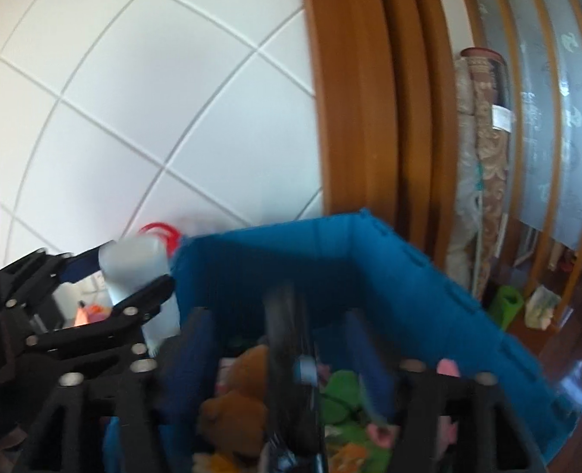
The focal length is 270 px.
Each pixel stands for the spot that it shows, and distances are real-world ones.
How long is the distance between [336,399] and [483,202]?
0.923 m

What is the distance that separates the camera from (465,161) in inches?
30.70

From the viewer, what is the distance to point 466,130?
2.475 ft

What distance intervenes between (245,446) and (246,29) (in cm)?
89.3

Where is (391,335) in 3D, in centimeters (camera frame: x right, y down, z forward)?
(18.3, 17.7, 43.4)

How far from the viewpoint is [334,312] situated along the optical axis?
638 mm

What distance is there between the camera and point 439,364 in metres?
0.292

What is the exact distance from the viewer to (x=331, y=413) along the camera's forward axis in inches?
12.02

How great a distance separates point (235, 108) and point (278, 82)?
0.473ft

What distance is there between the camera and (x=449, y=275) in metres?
0.921

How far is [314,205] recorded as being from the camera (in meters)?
0.834

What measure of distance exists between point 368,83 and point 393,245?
0.442 meters

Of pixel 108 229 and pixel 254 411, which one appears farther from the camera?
pixel 108 229

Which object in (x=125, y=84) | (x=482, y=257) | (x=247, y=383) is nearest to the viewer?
(x=247, y=383)

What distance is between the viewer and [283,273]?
0.587 m

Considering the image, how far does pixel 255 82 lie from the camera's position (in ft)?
2.104

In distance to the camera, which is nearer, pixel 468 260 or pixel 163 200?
pixel 163 200

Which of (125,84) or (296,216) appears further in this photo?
(296,216)

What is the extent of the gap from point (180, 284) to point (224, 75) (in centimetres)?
55.6

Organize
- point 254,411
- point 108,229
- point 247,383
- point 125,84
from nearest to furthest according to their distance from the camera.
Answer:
1. point 254,411
2. point 247,383
3. point 125,84
4. point 108,229

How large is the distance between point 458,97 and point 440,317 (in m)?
0.829

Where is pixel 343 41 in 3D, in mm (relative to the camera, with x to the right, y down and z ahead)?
(145, -514, 552)

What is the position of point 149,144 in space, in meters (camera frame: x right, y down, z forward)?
(-0.381, -0.252, 0.618)
